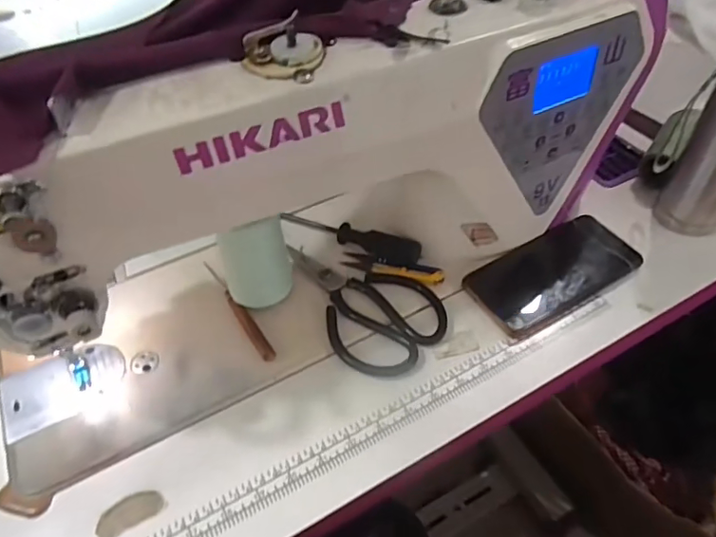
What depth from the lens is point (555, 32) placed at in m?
0.380

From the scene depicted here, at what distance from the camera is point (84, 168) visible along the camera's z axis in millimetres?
296

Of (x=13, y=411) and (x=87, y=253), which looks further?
(x=13, y=411)

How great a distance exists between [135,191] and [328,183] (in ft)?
0.436

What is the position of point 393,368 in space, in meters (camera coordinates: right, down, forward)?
(0.030, 0.084, 0.441)

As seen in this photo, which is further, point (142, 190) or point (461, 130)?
point (461, 130)

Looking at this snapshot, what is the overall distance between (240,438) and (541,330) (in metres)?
0.269

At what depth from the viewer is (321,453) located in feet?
1.315

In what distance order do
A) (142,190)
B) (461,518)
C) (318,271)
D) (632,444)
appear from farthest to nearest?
(461,518)
(632,444)
(318,271)
(142,190)

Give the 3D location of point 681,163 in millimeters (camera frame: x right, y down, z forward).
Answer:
(311, -101, 508)

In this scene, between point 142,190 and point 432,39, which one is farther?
point 432,39

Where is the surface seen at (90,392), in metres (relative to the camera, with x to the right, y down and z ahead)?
(-0.222, 0.103, 0.438)

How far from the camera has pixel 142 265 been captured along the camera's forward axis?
54.3 cm

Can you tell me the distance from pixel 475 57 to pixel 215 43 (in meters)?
0.193

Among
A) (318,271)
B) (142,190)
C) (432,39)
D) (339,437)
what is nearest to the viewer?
(142,190)

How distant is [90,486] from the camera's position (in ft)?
1.273

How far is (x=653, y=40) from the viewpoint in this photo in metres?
0.438

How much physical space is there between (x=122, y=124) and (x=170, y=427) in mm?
233

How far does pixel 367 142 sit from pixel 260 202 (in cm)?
8.6

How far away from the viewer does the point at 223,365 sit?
0.441 m

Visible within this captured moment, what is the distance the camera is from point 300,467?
0.393m

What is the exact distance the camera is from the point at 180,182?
0.325m

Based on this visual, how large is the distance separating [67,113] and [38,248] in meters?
0.079
